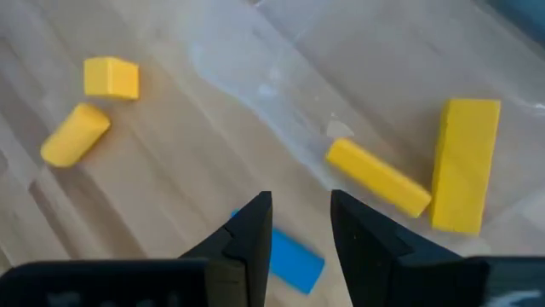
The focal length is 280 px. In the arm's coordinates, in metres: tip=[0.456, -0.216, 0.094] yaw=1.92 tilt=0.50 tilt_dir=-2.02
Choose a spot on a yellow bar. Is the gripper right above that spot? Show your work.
Yellow bar: pixel (390, 184)
Spot straight below the gripper: (340, 179)
Error right in the image ~ 0.033 m
Error up in the image ~ 0.002 m
Image right, in the arm's axes = (cos(yaw), sin(yaw)) = (cos(1.92), sin(1.92)) = (-0.342, 0.940)
Image up, in the arm's axes = (-sin(yaw), cos(yaw)) = (-0.940, -0.342)
Move = error right * image right + error up * image up = 0.033 * (-0.342, 0.940) + 0.002 * (-0.940, -0.342) = (-0.013, 0.030) m
Goal = tip + move = (0.456, -0.216) + (-0.013, 0.030) = (0.443, -0.186) m
Distance to move = sqrt((-0.013)**2 + 0.030**2) = 0.033 m
Lined up (within 0.02 m)? 0.033 >= 0.02, so no
